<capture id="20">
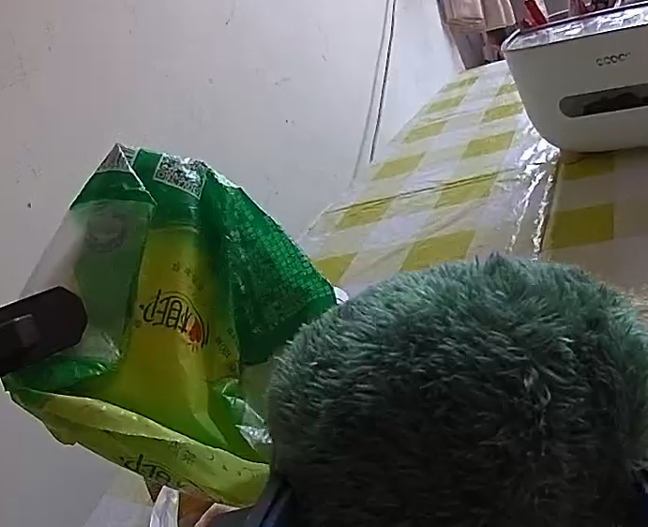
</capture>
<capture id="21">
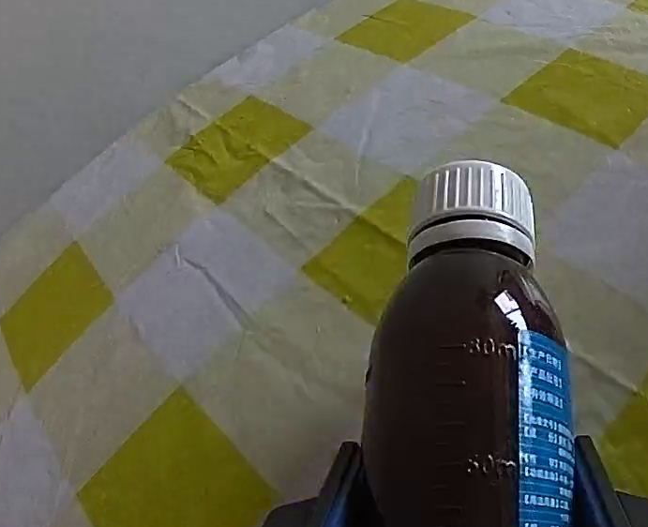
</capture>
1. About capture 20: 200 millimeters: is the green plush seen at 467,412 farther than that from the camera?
no
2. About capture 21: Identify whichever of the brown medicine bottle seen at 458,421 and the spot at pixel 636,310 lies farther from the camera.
Probably the spot at pixel 636,310.
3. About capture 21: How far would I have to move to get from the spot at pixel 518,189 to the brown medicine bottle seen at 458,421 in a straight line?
Roughly 62 millimeters.
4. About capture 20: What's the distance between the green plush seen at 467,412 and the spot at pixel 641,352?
Somewhere around 35 millimeters.
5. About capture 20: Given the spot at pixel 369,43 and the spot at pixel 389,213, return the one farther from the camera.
I think the spot at pixel 369,43.
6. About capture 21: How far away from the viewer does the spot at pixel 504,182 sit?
The camera is 129 millimeters from the spot at pixel 504,182.
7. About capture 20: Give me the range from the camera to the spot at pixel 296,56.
About 1005 millimeters from the camera.
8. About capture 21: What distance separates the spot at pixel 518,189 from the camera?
Approximately 130 millimeters.
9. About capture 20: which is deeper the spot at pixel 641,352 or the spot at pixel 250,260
the spot at pixel 250,260
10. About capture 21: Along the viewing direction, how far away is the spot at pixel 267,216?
Approximately 224 millimeters.
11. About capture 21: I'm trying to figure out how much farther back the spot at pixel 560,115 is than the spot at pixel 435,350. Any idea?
Around 110 millimeters, I think.
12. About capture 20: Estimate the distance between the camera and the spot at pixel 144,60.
Somewhere near 735 millimeters.
